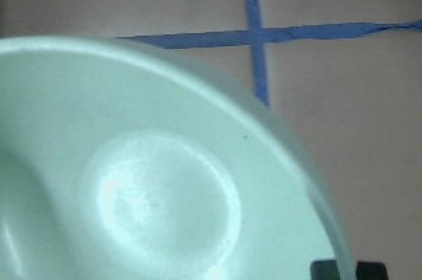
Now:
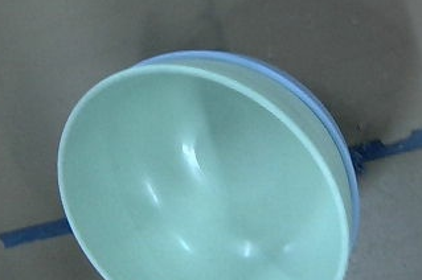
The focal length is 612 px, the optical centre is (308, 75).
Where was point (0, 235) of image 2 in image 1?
out of view
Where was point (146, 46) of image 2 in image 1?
out of view
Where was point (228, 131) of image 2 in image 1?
out of view
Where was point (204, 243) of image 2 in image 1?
out of view
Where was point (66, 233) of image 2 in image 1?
out of view
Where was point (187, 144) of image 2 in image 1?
out of view
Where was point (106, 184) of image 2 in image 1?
out of view
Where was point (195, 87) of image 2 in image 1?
out of view
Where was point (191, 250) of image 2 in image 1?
out of view
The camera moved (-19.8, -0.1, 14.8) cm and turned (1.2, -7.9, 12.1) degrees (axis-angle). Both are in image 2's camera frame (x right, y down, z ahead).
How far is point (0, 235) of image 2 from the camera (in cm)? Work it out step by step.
Match in image 1: out of view, so can't triangulate
Estimated depth ≈ 36.9 cm
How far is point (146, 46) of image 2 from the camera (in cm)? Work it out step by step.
Match in image 1: out of view, so can't triangulate
Estimated depth ≈ 31.9 cm
